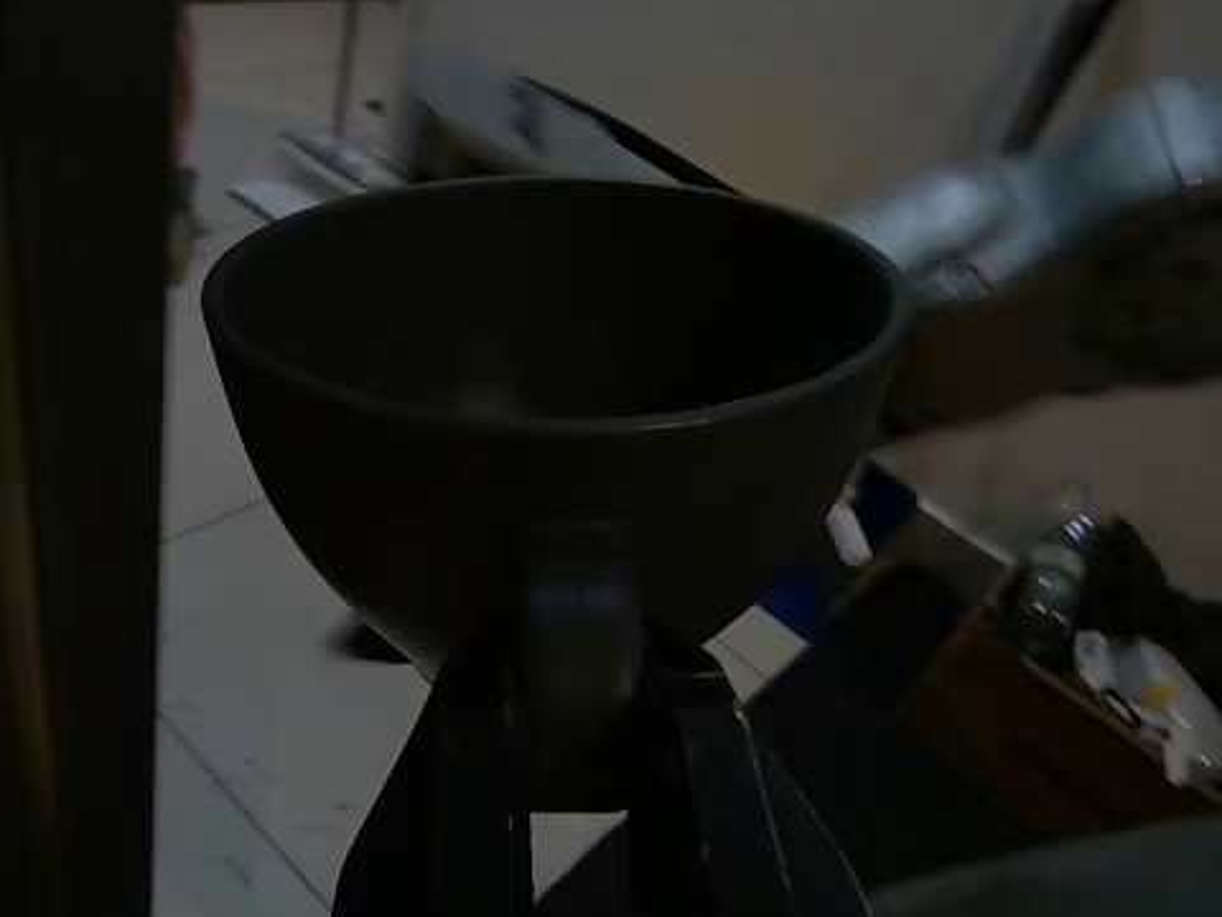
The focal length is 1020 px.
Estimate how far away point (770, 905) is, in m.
0.069
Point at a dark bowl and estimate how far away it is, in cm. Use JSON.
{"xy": [464, 365], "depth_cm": 19.5}
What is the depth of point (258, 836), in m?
0.922
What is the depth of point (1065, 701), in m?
0.934
